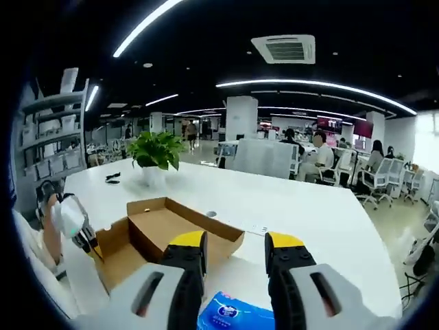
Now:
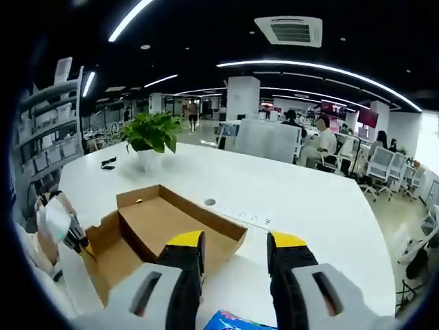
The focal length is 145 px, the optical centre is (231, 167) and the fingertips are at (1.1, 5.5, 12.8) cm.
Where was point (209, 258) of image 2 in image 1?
[211, 259]
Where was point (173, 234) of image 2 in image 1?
[175, 234]
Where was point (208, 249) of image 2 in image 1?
[210, 252]
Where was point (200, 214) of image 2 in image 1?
[202, 221]
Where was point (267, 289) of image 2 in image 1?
[265, 288]
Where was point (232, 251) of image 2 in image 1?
[232, 249]
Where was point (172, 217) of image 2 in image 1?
[178, 224]
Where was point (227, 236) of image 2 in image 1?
[227, 240]
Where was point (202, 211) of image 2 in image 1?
[203, 218]
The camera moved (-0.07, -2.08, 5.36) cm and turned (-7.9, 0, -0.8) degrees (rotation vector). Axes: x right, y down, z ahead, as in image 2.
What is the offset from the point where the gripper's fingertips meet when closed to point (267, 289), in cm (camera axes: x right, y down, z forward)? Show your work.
Match in image 1: (265, 288)
Lens distortion: too large to triangulate
Depth ≈ 21.7 cm
Right of the camera ≈ 7.7 cm
Down from the camera ≈ 25.8 cm
Offset = (right, down, depth) − fingertips = (7.7, 25.8, 21.7) − (1.1, 5.5, 12.8) = (6.6, 20.3, 8.9) cm
Would the fingertips close on that exact spot? no
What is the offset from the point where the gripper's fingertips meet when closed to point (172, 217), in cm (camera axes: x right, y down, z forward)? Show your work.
Match in image 1: (178, 224)
Lens distortion: too large to triangulate
Depth ≈ 32.9 cm
Right of the camera ≈ -14.9 cm
Down from the camera ≈ 12.6 cm
Offset = (right, down, depth) − fingertips = (-14.9, 12.6, 32.9) − (1.1, 5.5, 12.8) = (-16.0, 7.1, 20.1) cm
Would the fingertips close on that exact spot? no
